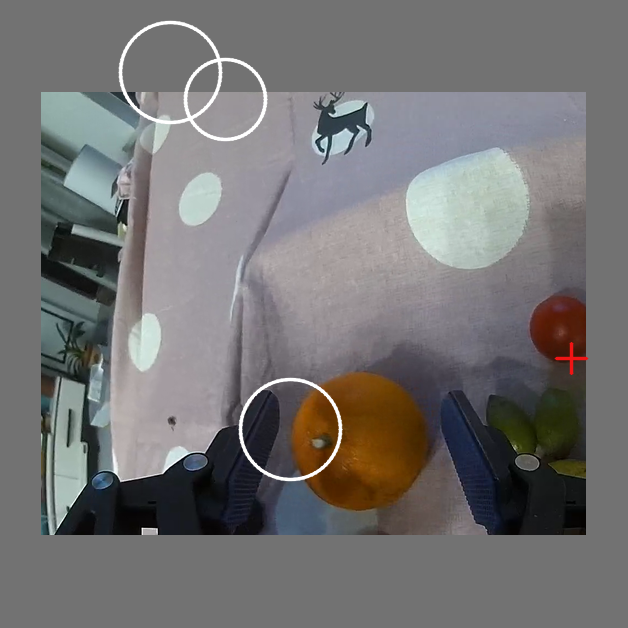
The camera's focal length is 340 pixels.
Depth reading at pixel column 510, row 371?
About 130 mm from the camera.
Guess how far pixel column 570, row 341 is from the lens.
That's 102 mm.
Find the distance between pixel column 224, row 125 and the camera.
Roughly 371 mm from the viewpoint.
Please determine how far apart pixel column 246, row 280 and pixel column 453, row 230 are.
Approximately 145 mm.
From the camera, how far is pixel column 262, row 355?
Close to 216 mm.
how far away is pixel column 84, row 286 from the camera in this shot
Close to 1980 mm.
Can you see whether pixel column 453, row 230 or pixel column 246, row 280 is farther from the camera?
Pixel column 246, row 280 is the more distant one.
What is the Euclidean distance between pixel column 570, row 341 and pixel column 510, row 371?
33 mm or so.
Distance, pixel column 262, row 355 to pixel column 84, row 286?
I'd say 2392 mm.
